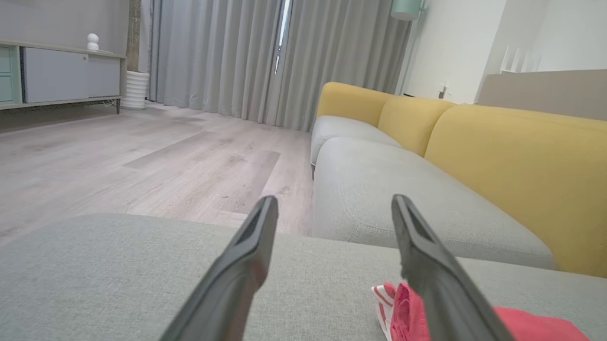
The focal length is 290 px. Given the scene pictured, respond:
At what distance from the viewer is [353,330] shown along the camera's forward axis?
10.16 inches

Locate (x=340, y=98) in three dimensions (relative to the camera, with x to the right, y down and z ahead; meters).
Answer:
(0.355, -0.688, 2.768)

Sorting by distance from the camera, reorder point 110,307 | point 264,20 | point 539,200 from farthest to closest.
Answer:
point 264,20
point 539,200
point 110,307

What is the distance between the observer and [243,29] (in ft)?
11.303

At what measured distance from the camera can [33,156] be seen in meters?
1.471

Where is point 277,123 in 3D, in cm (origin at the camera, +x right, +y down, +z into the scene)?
(-32.4, -59.8, 370.6)

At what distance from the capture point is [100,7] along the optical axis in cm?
264.2

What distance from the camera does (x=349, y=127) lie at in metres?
2.070

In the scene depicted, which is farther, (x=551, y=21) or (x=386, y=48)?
(x=386, y=48)

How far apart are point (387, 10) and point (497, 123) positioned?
9.329 feet

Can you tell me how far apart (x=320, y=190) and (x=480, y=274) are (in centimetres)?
65.4

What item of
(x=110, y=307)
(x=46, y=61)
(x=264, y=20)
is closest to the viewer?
(x=110, y=307)

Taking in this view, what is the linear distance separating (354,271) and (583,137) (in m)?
0.793

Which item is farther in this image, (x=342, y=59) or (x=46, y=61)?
(x=342, y=59)

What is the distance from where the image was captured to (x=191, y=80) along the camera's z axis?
3.605 metres

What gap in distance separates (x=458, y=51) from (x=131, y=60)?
2.924m

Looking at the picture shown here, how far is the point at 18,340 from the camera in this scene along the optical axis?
21.3 cm

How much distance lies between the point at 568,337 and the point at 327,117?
252.7 cm

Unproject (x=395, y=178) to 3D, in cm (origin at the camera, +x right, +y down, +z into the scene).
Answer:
(28.7, 2.4, 88.0)

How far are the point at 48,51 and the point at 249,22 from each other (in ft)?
6.831

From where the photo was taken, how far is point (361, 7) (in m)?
3.337

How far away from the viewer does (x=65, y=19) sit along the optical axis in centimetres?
232.3

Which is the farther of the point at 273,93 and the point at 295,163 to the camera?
the point at 273,93
